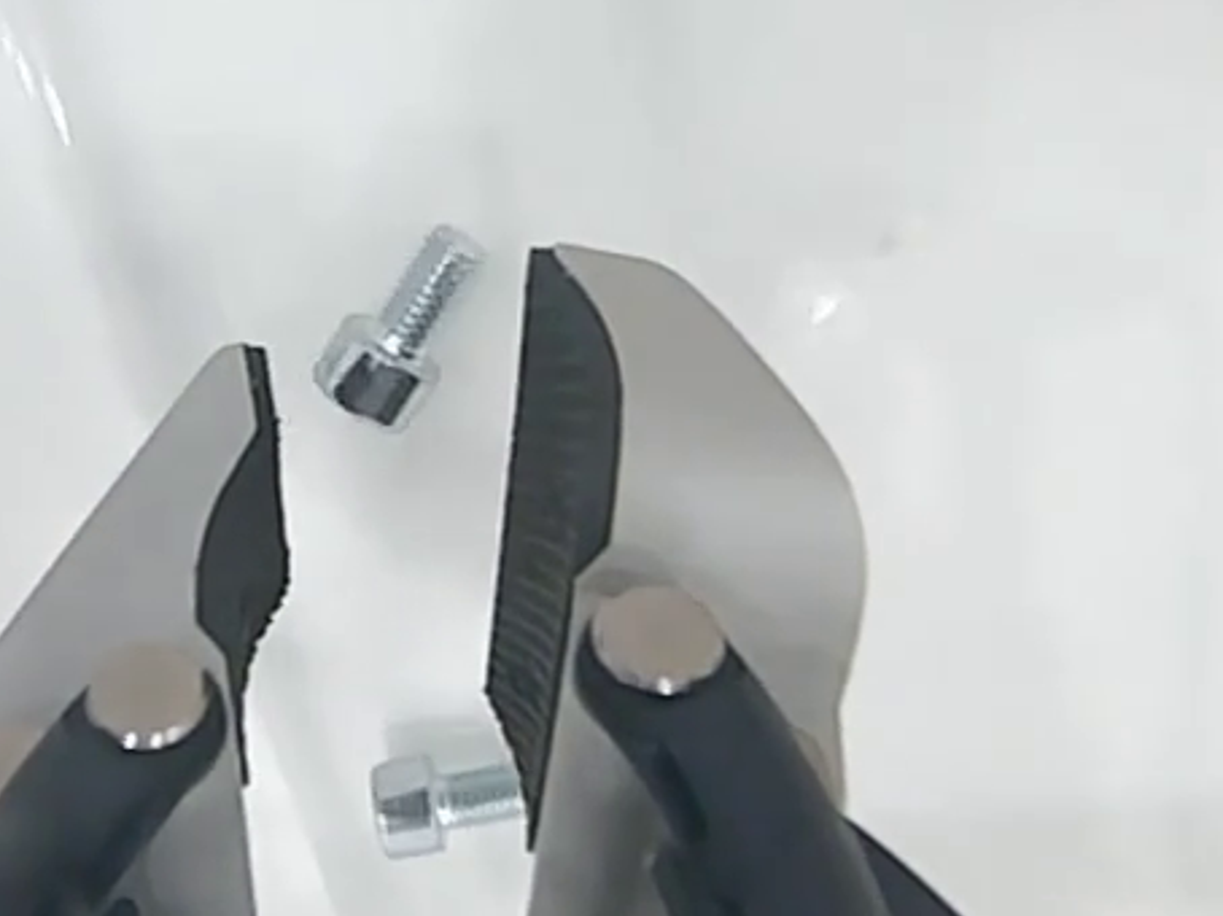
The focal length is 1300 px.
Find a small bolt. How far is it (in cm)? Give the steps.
Location: (373, 370)
Edges: (347, 411), (465, 234)
Size in pixels = √((465 − 347)² + (411 − 234)²) = 213 px
Actual size ≈ 2.5 cm
Depth = focal length × actual size / size in pixels = 1300 × 2.5 / 213 = 15.3 cm
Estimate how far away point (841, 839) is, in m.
0.075
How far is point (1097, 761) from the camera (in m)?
0.162
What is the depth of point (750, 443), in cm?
9.9
